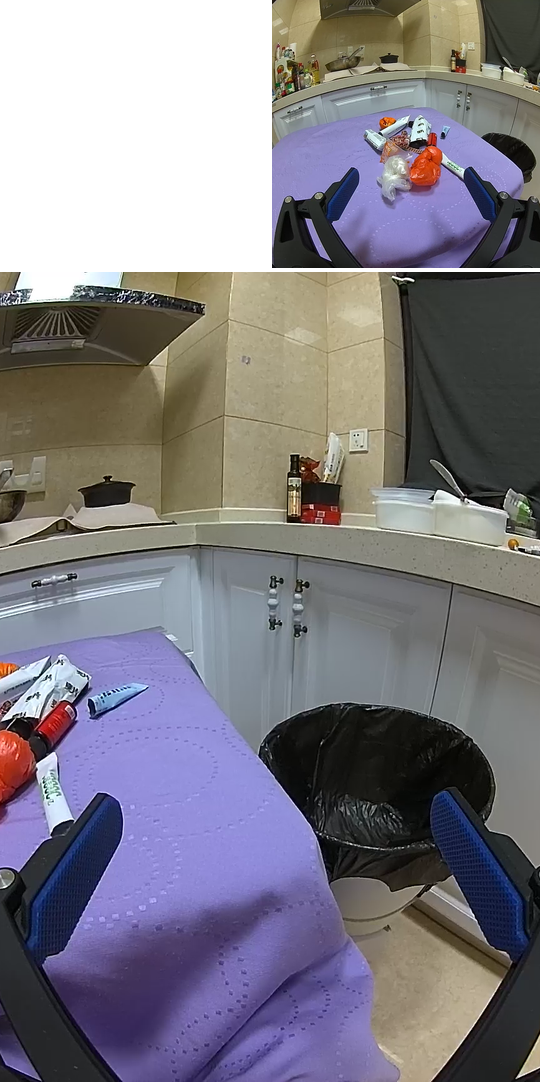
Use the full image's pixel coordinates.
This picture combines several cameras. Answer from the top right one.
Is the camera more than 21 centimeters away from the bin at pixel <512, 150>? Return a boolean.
True
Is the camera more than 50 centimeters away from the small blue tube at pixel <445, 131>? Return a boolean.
False
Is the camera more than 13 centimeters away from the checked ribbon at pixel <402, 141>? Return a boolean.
True
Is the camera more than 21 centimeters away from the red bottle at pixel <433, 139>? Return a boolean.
True
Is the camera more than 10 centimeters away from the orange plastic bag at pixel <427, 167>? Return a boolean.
True
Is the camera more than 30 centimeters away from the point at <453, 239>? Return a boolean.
False
